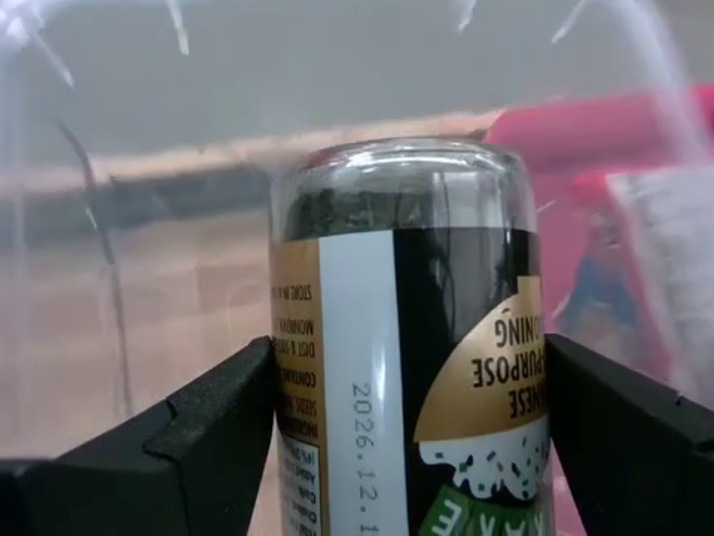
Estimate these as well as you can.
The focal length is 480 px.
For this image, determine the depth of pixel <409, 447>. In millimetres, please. 81 millimeters.
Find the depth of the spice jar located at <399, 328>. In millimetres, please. 82 millimeters.
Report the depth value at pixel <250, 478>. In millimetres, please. 85 millimeters.
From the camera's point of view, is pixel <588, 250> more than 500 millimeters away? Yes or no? No.
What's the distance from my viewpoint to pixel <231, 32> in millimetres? 301 millimeters.
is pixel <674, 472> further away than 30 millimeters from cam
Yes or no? Yes.
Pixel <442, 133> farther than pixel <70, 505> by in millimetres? 255 millimeters.
